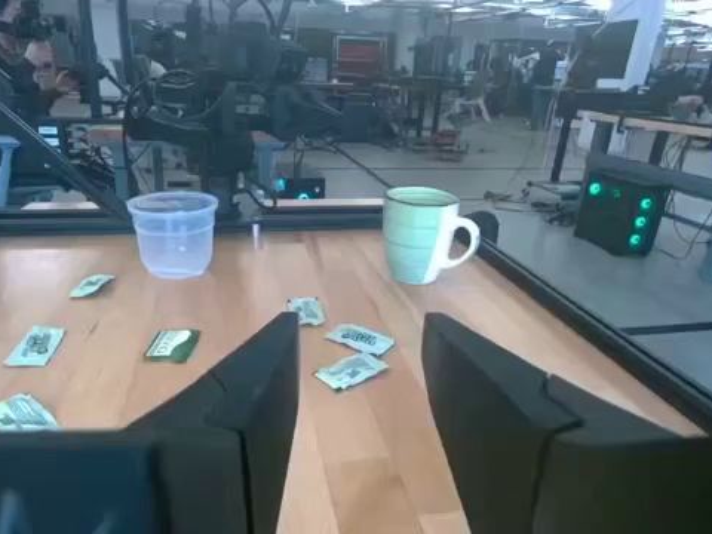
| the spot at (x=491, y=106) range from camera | 466.6 centimeters |
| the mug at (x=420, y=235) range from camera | 56.5 centimeters |
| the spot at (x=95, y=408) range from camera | 34.6 centimeters |
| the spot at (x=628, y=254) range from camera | 348.2 centimeters |
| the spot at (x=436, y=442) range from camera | 34.7 centimeters |
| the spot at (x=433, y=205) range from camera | 55.4 centimeters |
